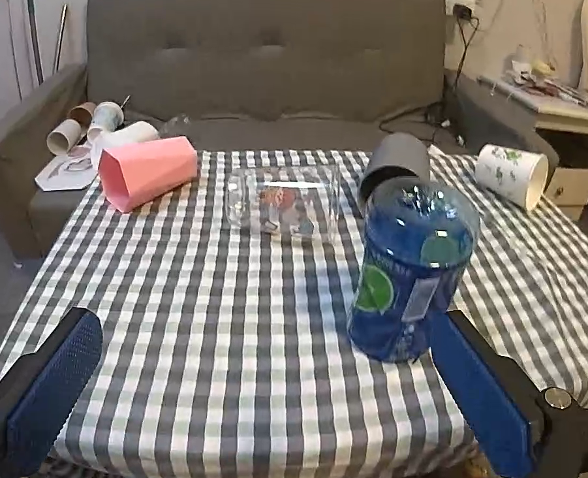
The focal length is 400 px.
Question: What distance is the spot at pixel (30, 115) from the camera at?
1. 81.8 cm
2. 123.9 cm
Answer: 1.

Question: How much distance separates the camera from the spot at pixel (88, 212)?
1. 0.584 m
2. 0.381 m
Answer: 2.

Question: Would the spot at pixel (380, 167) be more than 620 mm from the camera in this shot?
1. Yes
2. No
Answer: 2.

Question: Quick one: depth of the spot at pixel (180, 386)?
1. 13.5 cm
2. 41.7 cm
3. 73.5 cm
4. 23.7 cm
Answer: 4.

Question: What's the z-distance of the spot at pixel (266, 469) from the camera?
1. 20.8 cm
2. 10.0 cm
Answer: 1.

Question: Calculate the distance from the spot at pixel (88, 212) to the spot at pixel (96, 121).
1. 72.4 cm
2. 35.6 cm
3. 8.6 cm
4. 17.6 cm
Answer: 1.

